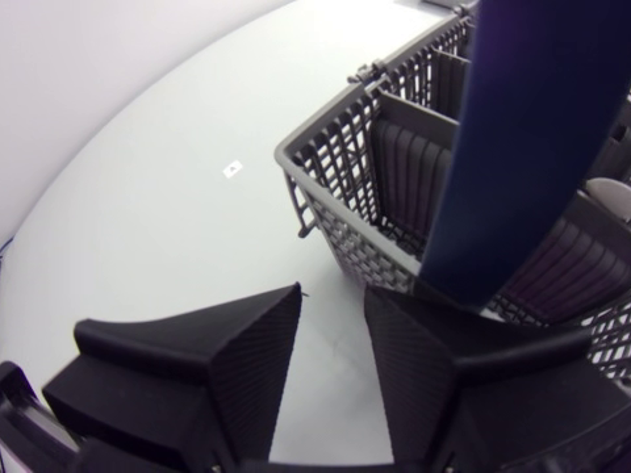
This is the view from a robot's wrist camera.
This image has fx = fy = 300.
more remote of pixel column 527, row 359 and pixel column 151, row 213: pixel column 151, row 213
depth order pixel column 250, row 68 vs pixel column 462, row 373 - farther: pixel column 250, row 68
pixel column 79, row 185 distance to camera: 36.9 centimetres
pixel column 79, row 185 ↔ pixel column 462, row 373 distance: 53.4 centimetres
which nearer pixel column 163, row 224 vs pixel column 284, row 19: pixel column 163, row 224
